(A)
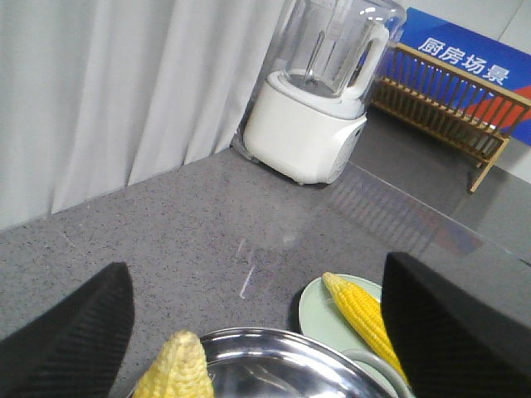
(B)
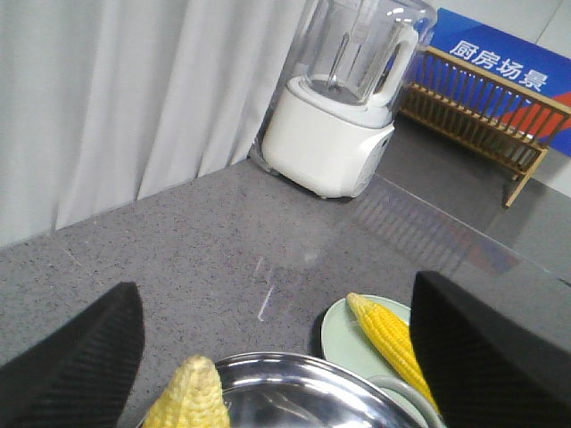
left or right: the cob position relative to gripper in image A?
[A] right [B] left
[B]
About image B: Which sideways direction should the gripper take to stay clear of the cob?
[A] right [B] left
[A]
